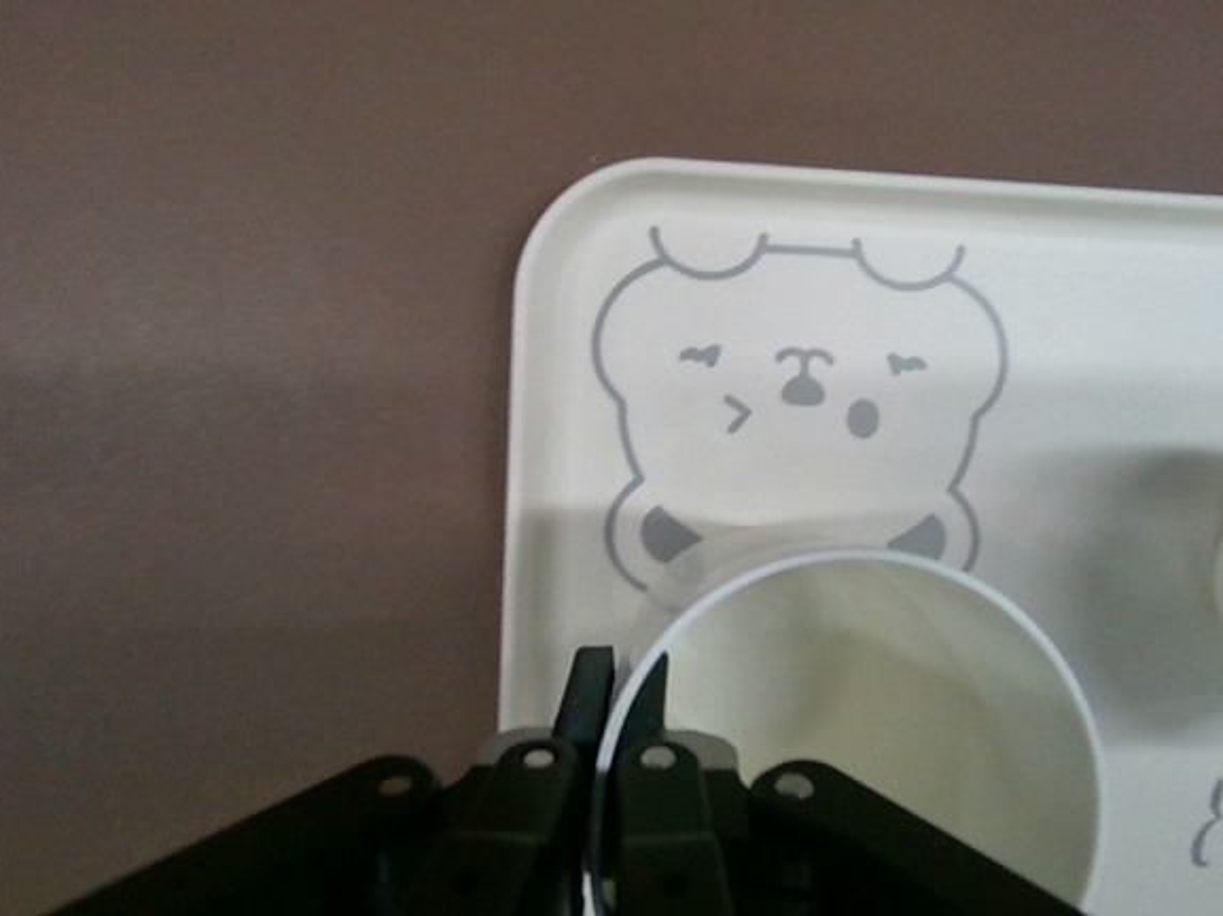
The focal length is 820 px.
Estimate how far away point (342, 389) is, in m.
0.199
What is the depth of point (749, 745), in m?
0.204
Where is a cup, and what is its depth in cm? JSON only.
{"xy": [878, 662], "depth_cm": 19.8}
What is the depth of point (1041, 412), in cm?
20.7
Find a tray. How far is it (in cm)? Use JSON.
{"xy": [1033, 386], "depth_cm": 20.6}
